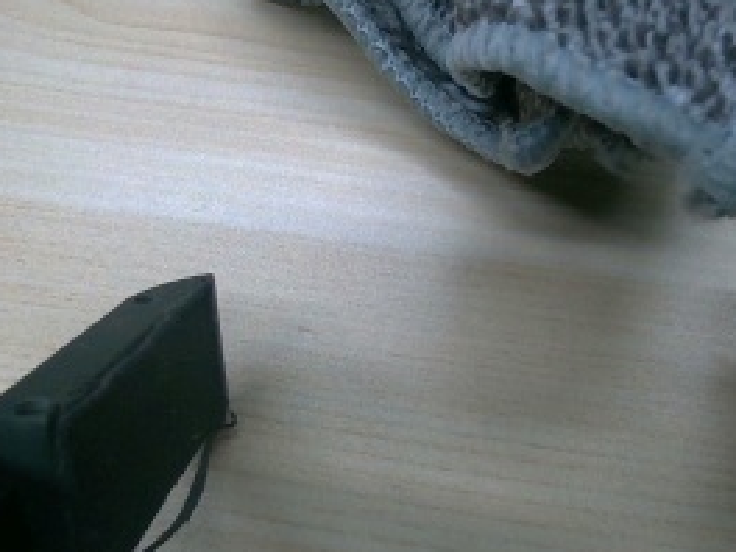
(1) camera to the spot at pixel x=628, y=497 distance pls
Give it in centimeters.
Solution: Around 9 cm
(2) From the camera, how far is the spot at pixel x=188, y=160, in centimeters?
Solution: Around 13 cm
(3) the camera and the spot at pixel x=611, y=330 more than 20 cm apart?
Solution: No
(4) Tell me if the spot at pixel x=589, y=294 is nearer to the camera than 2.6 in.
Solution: No
